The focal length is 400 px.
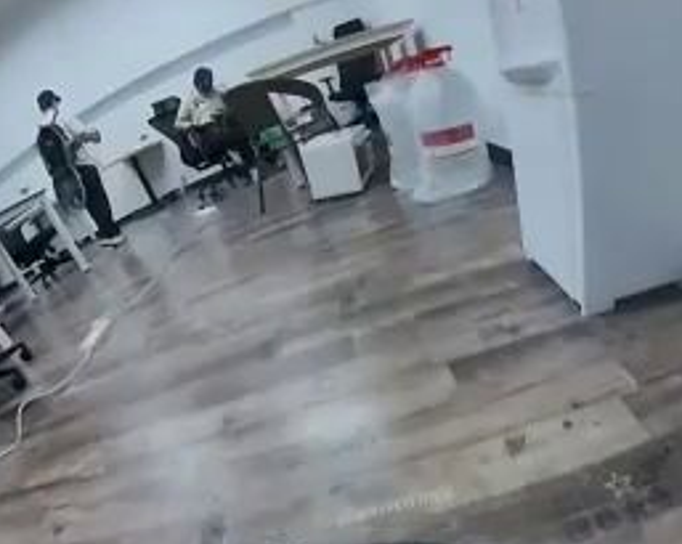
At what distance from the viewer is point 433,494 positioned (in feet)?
1.592

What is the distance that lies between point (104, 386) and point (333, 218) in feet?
3.694

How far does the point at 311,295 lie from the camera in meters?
1.178

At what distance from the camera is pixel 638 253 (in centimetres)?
62.9

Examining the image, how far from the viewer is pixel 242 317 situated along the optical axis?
1224 millimetres

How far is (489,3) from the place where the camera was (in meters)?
0.696

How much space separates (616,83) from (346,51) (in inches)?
86.84

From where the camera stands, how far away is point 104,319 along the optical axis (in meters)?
1.793

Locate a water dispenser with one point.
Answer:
(609,27)

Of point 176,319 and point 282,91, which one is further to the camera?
point 282,91

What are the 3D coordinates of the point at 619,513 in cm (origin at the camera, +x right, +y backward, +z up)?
(34.1, -35.7, -28.6)

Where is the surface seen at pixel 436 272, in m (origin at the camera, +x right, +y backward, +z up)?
(0.255, -1.054, 0.004)

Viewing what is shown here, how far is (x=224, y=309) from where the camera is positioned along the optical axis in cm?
133.6

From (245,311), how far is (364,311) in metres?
0.447

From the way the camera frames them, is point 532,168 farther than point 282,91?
No

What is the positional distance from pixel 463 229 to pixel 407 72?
0.766 m

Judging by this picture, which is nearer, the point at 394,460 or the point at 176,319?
the point at 394,460

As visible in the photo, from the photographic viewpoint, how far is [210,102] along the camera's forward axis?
360.6cm
